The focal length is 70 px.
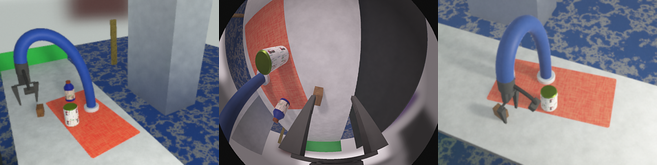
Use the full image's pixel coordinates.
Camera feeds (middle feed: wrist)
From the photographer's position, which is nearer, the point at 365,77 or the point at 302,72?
the point at 302,72

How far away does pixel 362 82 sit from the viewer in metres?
0.665

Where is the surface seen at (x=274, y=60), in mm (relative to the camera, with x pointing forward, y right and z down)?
(147, -144, -58)

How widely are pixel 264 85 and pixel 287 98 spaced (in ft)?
0.536

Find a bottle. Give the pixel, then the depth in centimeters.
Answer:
[280,110], 27.3 centimeters

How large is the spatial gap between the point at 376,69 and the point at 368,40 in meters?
0.248

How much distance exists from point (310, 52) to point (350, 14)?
202 millimetres

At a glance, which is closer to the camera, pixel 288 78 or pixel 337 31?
pixel 337 31

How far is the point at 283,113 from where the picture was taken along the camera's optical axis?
11.00 inches

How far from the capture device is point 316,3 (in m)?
0.139

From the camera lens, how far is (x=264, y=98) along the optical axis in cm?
34.8

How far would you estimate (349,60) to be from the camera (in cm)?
24.7

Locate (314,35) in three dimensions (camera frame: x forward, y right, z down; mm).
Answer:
(202, -45, -156)

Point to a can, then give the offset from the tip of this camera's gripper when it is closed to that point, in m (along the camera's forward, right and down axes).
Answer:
(271, 59), offset (-0.005, -0.154, -0.087)

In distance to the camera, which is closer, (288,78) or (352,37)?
(352,37)

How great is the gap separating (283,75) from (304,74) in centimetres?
10.1

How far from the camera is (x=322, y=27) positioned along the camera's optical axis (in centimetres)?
19.0

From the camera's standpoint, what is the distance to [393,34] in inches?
7.83

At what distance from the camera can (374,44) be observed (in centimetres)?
38.8

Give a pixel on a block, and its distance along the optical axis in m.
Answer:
(318, 95), 0.257 m
